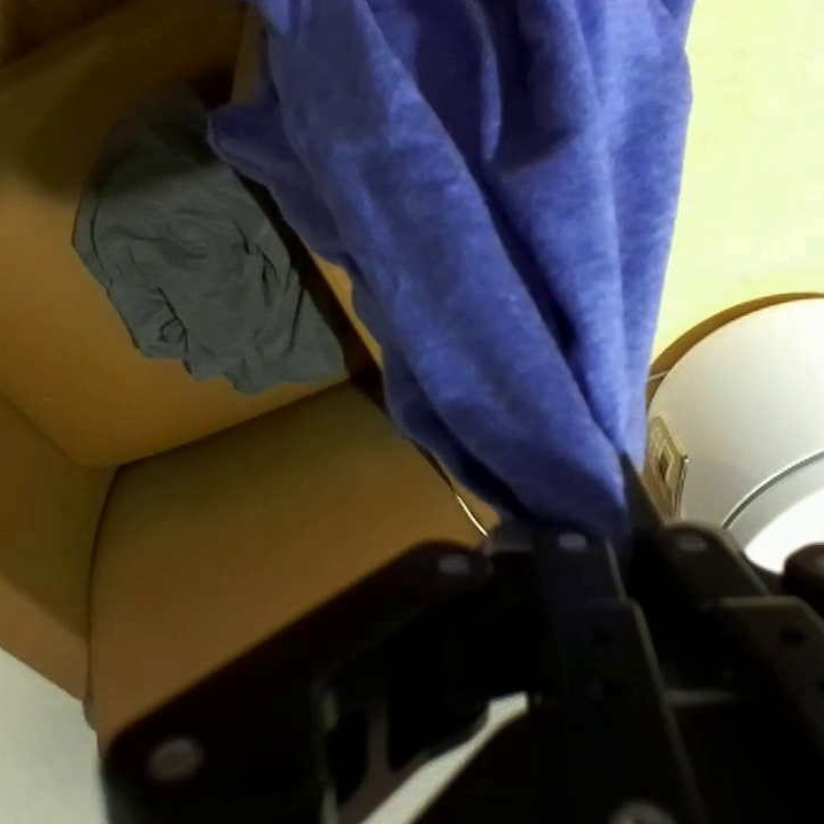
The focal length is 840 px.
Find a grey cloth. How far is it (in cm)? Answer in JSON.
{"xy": [177, 240], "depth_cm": 93.4}
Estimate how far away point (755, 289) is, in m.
0.798
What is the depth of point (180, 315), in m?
0.978
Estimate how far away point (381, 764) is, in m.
0.108
